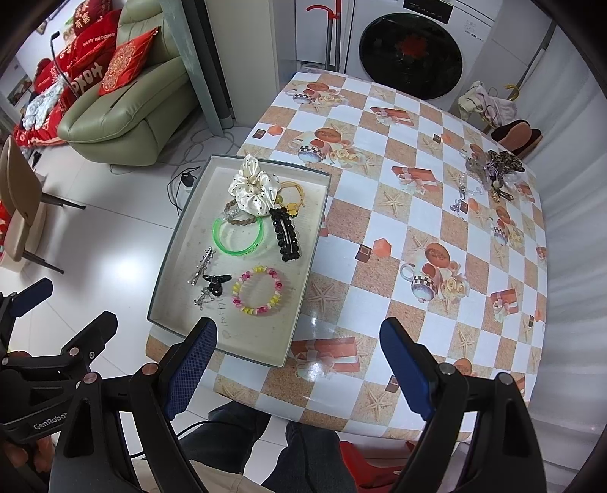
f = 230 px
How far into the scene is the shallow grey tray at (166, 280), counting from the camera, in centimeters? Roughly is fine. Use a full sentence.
The shallow grey tray at (166, 280) lies at roughly 31 cm from the camera.

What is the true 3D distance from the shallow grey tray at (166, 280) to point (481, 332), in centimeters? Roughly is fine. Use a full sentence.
A string stretched from the shallow grey tray at (166, 280) to point (481, 332) would measure 53 cm.

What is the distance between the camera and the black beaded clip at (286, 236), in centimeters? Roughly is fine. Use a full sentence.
The distance between the lens and the black beaded clip at (286, 236) is 33 cm.

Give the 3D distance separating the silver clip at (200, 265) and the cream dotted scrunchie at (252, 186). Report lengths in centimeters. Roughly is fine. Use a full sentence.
As the crow flies, the silver clip at (200, 265) to the cream dotted scrunchie at (252, 186) is 14 cm.

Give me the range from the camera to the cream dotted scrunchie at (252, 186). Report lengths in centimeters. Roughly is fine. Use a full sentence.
In camera coordinates, the cream dotted scrunchie at (252, 186) has a depth of 33 cm.

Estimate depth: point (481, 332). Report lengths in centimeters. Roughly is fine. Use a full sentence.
Seen from the camera, point (481, 332) lies at a depth of 30 cm.

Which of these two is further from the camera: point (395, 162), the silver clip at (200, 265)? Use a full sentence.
Of point (395, 162) and the silver clip at (200, 265), the one farther from the camera is point (395, 162).

